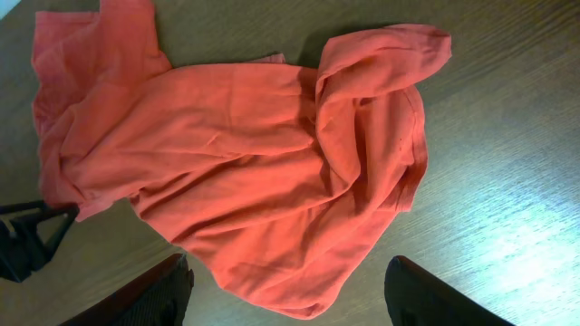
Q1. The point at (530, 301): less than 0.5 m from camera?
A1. Yes.

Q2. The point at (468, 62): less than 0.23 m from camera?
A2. No.

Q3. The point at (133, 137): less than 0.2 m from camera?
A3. No.

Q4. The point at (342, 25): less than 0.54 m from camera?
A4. Yes.

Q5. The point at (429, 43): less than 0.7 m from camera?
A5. Yes.

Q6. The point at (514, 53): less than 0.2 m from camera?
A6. No.

